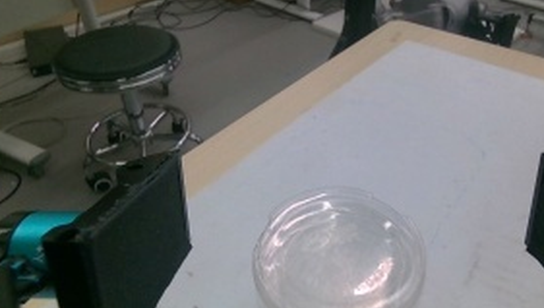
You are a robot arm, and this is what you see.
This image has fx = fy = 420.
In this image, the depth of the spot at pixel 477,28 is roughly 184.5cm.
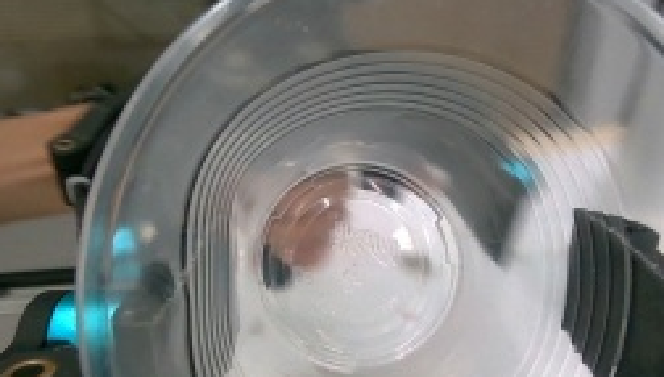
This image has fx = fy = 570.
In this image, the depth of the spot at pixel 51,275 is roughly 165.5cm.
